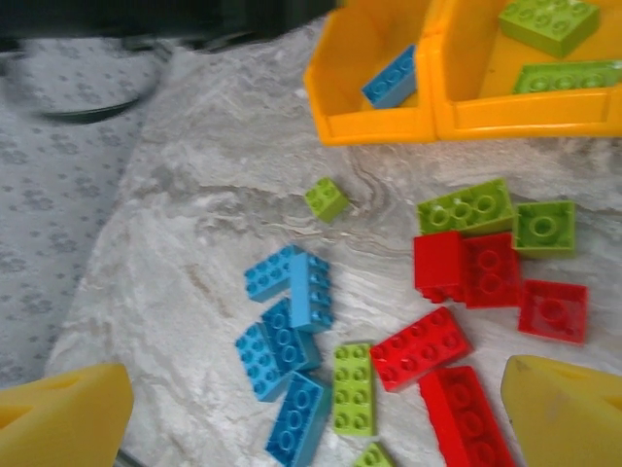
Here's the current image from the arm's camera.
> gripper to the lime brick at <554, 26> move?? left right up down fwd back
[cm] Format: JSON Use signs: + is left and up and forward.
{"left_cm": -17.6, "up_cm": 9.2, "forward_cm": 24.1}
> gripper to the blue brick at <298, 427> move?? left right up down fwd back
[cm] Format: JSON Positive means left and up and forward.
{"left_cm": 1.1, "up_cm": -17.9, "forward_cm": 12.4}
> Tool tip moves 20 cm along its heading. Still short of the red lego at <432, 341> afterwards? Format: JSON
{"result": false}
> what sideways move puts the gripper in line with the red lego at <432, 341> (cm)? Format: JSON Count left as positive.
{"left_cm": -7.9}
